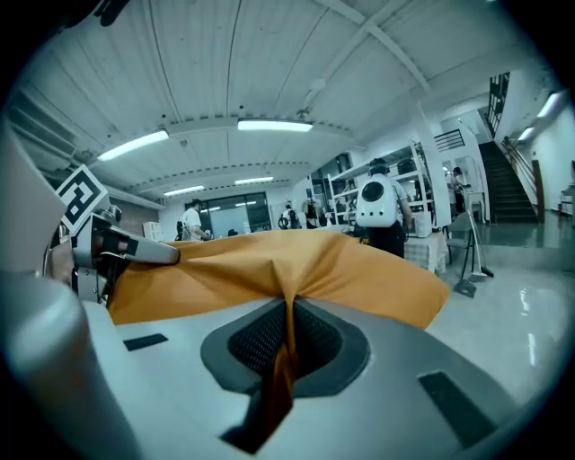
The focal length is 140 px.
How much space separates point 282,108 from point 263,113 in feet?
1.033

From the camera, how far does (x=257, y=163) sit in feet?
11.919

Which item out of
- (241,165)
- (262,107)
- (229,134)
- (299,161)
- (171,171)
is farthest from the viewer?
(299,161)

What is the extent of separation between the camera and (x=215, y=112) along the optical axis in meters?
1.492

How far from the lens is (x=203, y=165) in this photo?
294.3 centimetres

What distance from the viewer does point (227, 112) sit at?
5.148ft

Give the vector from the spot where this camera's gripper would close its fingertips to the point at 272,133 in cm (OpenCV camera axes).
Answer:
(-30.8, -200.1, 229.3)

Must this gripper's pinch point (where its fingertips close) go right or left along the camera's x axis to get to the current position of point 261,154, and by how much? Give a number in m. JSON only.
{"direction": "left", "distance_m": 0.664}

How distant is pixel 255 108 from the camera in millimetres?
1633

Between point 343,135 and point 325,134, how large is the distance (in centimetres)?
45.5

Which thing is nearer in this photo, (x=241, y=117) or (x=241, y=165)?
(x=241, y=117)

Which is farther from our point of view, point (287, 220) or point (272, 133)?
point (272, 133)

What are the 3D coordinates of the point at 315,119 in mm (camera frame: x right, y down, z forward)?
(521, -2093, 2148)

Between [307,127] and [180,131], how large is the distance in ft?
6.434

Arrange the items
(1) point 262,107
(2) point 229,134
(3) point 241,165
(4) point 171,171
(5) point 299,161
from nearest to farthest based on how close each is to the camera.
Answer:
(1) point 262,107, (2) point 229,134, (4) point 171,171, (3) point 241,165, (5) point 299,161

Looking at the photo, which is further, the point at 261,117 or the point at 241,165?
the point at 241,165

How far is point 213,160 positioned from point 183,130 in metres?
1.446

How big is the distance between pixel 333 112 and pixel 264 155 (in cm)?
197.4

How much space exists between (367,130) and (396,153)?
1.140 m

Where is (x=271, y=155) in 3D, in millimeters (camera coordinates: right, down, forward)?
(-444, -1995, 3381)

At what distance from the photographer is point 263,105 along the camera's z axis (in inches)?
63.40

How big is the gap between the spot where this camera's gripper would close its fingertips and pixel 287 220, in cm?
189.7

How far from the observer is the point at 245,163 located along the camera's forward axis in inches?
138.05

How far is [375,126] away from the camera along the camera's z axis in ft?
6.853

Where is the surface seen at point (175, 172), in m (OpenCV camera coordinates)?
(-2.911, -1.478, 2.776)

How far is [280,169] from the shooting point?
13.269ft
